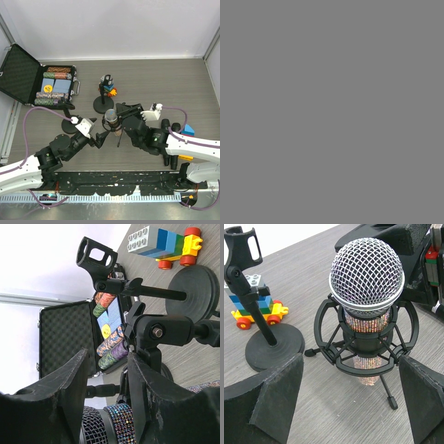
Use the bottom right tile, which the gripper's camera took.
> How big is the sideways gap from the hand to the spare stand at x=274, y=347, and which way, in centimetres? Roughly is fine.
Close to 15 centimetres to the left.
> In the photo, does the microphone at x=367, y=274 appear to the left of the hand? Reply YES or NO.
NO
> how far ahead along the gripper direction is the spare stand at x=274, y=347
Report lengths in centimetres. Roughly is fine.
Roughly 14 centimetres ahead of the tips.
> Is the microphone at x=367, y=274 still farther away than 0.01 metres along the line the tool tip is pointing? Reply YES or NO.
YES
